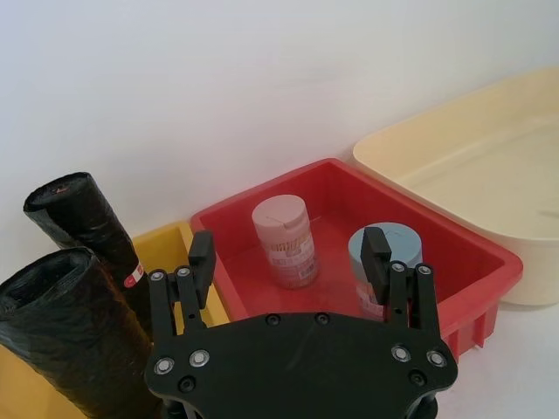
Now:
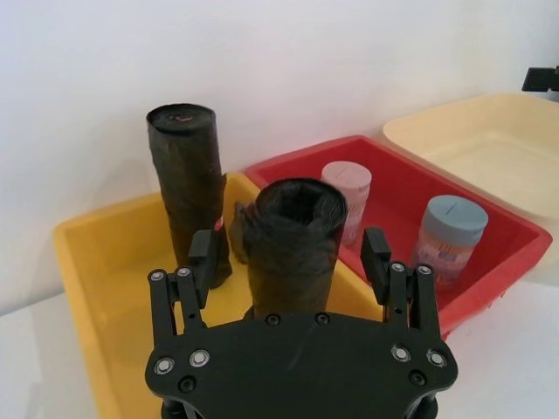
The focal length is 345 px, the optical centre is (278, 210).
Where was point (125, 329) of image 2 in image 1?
[52, 392]
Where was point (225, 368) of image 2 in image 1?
on the gripper
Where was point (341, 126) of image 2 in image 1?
[299, 153]
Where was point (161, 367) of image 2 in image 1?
on the gripper
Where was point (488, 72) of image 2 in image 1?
[509, 47]
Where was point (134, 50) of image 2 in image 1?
[28, 135]
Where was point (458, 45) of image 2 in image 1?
[444, 31]
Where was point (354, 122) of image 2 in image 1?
[317, 146]
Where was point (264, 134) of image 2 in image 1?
[200, 180]
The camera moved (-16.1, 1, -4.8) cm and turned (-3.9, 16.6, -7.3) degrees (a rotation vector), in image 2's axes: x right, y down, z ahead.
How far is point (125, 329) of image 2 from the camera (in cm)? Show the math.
In image 1: (52, 392)
Lens distortion: small
Without the rotation = (52, 392) rotated by (3.9, -16.6, 7.3) degrees = (-146, 367)
Shift in x = -146 - 125 = -271 px
Pixels from centre = -146 - 278 = -424 px
Depth = (focal length * move right - pixels from centre * move ahead) / shift = (345 * (-16.1) - (-424) * (-4.8)) / (-271) = (-5554.5 - 2035.2) / (-271) = -7589.7 / (-271) = 28.0 cm
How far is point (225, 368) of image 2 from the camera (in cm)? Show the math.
In image 1: it moves with the camera, so can't triangulate
Depth: about 10.5 cm
